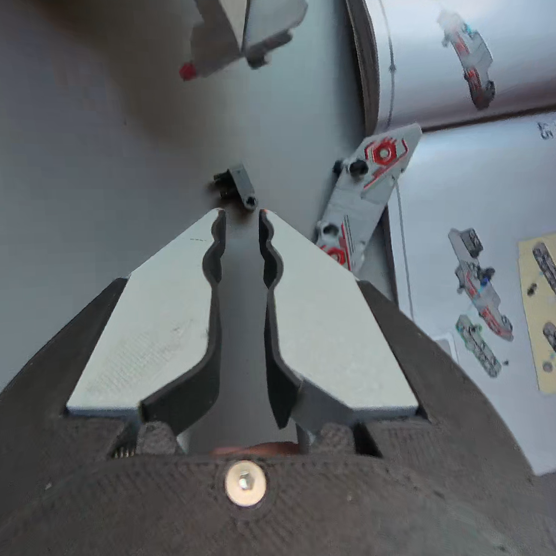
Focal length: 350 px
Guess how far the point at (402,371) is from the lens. About 7.6 centimeters
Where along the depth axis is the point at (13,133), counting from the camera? About 14.6 centimeters
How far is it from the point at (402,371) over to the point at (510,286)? About 16.0 centimeters
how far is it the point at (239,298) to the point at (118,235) About 6.8 centimeters
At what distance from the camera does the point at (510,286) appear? About 20.1 centimeters
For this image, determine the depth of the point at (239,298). About 17.6 centimeters
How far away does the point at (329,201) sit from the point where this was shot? About 17.9 centimeters
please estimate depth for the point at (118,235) About 16.0 centimeters
